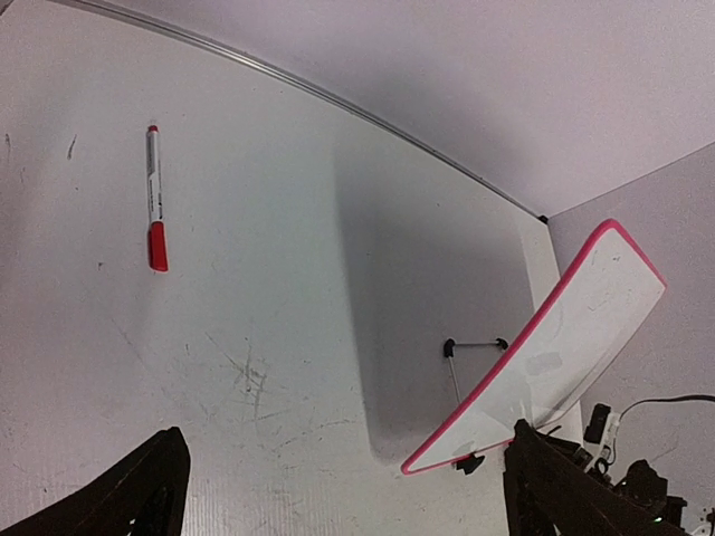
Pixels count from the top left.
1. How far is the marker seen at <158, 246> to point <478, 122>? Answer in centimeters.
About 53.9 cm.
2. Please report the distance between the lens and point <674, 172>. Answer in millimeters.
Maybe 642 mm.
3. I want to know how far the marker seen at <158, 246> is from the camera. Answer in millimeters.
It's roughly 283 mm from the lens.
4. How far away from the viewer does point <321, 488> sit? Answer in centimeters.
Roughly 30.4 cm.
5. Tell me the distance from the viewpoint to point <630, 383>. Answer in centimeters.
It's about 65.1 cm away.
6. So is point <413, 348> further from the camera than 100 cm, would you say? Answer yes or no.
no
